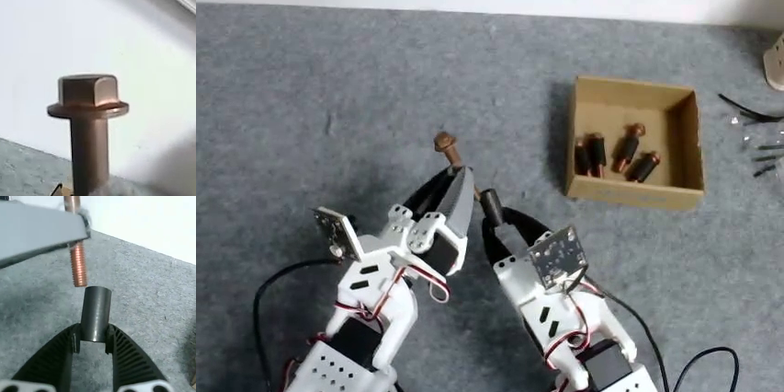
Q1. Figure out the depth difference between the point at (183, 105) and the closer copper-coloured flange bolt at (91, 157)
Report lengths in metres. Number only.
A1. 0.485

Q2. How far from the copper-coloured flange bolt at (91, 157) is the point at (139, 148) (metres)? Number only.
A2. 0.494

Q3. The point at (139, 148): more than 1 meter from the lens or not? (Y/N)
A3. N

